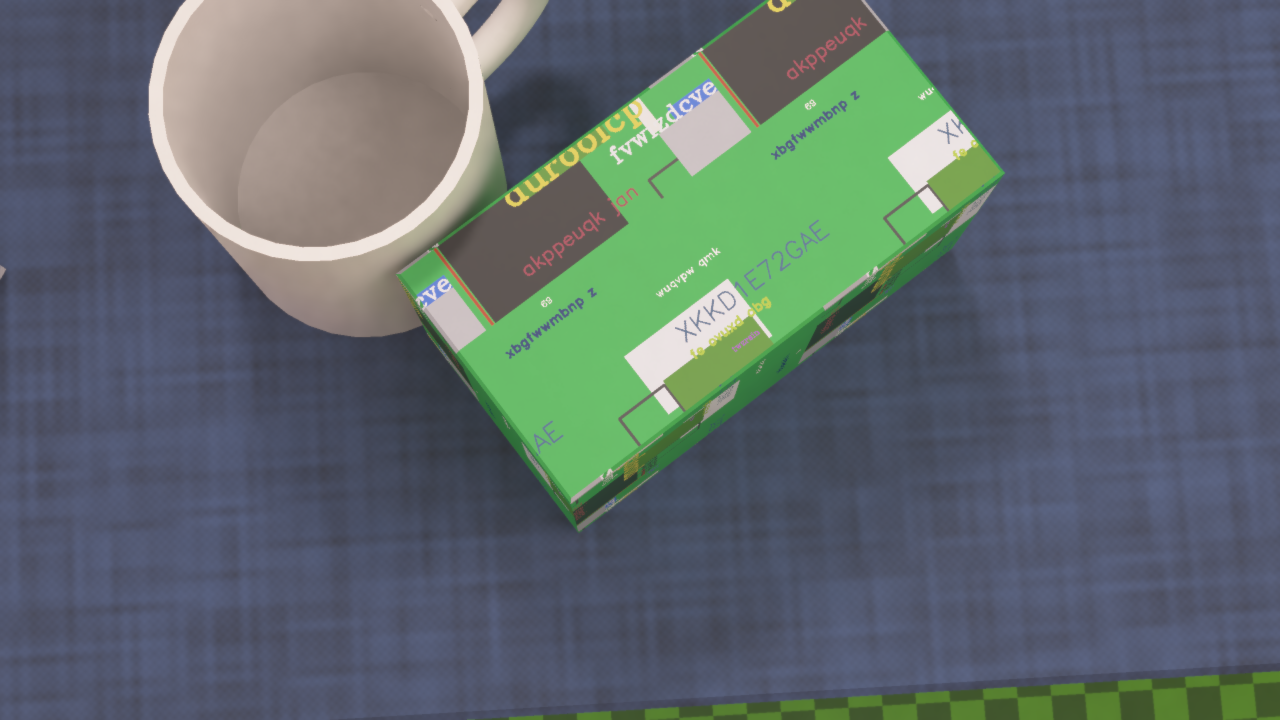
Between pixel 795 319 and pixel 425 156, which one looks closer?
pixel 795 319

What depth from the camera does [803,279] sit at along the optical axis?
472 mm

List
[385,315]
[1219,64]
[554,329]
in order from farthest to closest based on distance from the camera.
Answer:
[1219,64] > [385,315] > [554,329]

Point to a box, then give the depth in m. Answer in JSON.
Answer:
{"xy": [700, 245], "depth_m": 0.474}

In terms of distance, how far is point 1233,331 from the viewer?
55.3cm

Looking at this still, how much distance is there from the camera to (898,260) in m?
0.487

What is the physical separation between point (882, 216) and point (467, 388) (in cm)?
12.8

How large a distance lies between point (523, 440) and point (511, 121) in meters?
0.123

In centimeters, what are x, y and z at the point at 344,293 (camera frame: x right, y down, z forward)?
(-6.7, -1.5, 49.4)

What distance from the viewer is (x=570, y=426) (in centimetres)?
46.7

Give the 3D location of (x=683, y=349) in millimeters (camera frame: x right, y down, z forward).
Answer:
(9, -2, 470)

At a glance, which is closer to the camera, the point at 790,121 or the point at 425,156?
the point at 790,121

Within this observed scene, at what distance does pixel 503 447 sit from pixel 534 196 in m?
0.093

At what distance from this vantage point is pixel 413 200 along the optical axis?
1.814 ft

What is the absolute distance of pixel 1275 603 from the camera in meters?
0.542

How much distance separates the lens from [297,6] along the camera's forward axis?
1.646ft

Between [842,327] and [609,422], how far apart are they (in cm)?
9.5

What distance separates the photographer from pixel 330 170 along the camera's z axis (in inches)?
21.81
